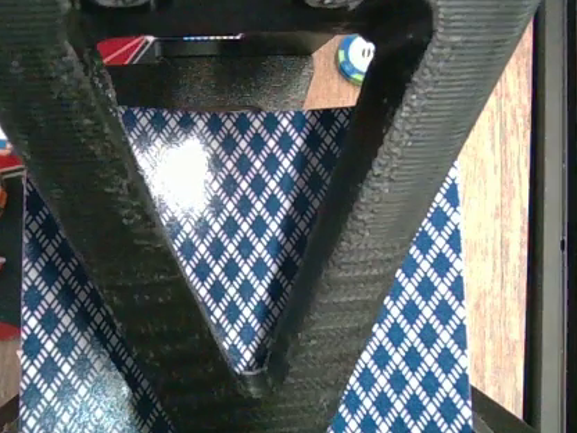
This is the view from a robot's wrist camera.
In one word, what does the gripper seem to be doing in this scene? Grasping
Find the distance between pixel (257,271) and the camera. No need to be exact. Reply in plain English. Pixel (257,271) has a depth from the camera of 0.07 m.
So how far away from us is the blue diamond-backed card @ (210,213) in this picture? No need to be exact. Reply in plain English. The distance from the camera to the blue diamond-backed card @ (210,213) is 0.07 m.
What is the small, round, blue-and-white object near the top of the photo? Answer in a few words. A poker chip
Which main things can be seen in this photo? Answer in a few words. Black gripper, patterned card, poker chip, wooden surface
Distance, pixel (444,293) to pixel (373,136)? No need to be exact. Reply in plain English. The segment joining pixel (444,293) and pixel (373,136) has a length of 0.03 m.
